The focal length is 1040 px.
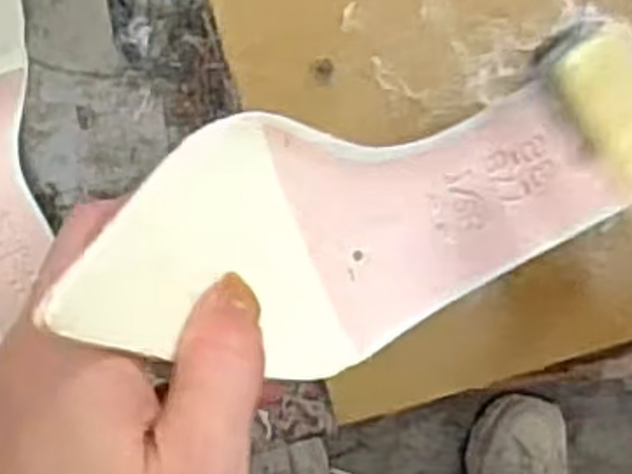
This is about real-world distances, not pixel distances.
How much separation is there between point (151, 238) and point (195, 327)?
2.3cm

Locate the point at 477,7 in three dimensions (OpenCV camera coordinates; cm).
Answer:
(5.6, -8.1, 38.7)

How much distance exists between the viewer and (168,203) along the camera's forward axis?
0.251 meters

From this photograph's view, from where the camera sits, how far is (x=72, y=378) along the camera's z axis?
0.214 meters

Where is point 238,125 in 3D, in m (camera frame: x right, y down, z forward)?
(-0.022, -0.031, 0.287)

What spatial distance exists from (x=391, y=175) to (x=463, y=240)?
0.102 ft

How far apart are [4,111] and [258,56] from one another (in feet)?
0.417

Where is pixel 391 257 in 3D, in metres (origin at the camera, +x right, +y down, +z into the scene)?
(0.022, 0.007, 0.323)

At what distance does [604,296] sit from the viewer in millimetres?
390

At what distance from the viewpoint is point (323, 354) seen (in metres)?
0.294

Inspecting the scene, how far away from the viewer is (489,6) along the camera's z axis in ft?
1.272

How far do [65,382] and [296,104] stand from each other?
0.191 meters

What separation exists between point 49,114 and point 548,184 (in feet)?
0.721

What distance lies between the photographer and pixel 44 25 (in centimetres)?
45.1

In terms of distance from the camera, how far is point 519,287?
1.293ft

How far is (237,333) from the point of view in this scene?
0.779 ft

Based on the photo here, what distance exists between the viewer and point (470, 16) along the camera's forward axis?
0.387m
